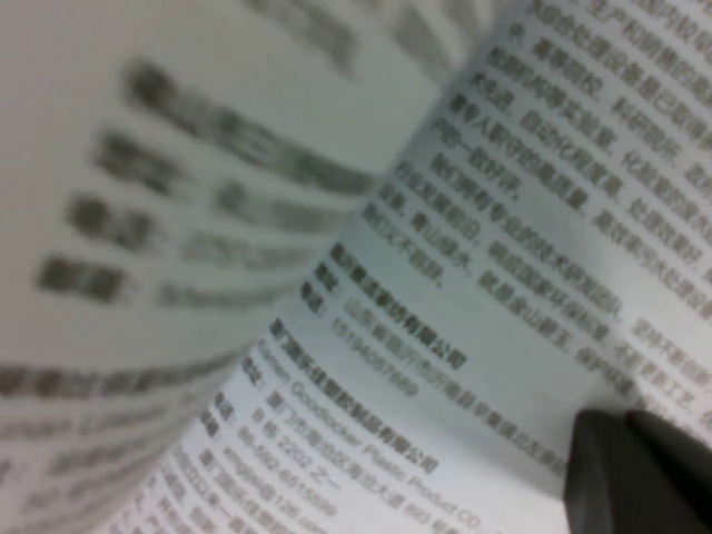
how far away is the spot at pixel (409,332) from the camera in this shot
approx. 4.5 in
How much distance separates the camera from the spot at pixel (505,68)?
approx. 4.2 in
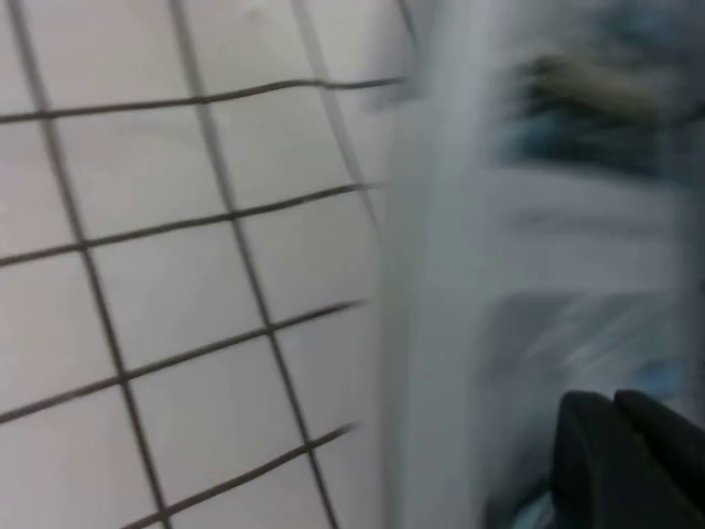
how far away is the spot at pixel (20,115) from the camera in this shot
approx. 9.6 in
How much distance separates the camera from the spot at pixel (343,198)?
approx. 11.8 in
